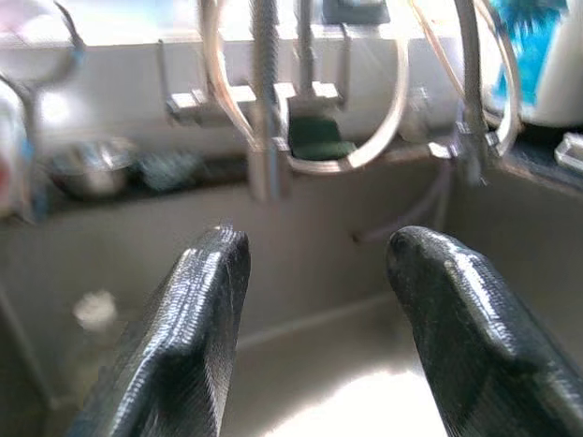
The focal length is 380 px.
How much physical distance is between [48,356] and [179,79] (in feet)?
1.029

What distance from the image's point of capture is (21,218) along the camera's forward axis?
12.75 inches

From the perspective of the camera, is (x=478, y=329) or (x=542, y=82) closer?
(x=478, y=329)

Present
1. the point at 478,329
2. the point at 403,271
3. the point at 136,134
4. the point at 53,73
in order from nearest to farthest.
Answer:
the point at 478,329 → the point at 403,271 → the point at 53,73 → the point at 136,134

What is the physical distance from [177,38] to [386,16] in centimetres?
25.4

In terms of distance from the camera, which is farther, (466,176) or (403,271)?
(466,176)

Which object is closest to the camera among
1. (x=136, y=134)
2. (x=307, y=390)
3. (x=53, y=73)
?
(x=53, y=73)

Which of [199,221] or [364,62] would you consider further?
[364,62]

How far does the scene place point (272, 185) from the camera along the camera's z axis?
21.0 centimetres

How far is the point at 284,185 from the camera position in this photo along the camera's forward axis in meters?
0.213

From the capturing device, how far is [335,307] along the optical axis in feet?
1.758

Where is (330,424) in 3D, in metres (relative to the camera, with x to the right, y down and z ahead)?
(0.043, 0.224, 0.406)

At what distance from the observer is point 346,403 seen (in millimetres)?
426

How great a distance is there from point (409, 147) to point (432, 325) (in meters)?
0.430

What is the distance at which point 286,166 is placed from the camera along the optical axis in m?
0.210

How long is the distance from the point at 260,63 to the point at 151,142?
228 mm

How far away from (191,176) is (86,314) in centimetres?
15.2

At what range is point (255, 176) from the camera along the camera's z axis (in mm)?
212

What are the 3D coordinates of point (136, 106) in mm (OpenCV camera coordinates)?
(-154, -111, 370)

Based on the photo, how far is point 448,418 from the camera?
0.072 metres

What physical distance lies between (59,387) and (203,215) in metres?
0.241

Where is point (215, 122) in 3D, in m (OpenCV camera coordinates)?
(-0.075, -0.095, 0.368)

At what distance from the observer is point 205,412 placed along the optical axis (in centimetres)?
6.4
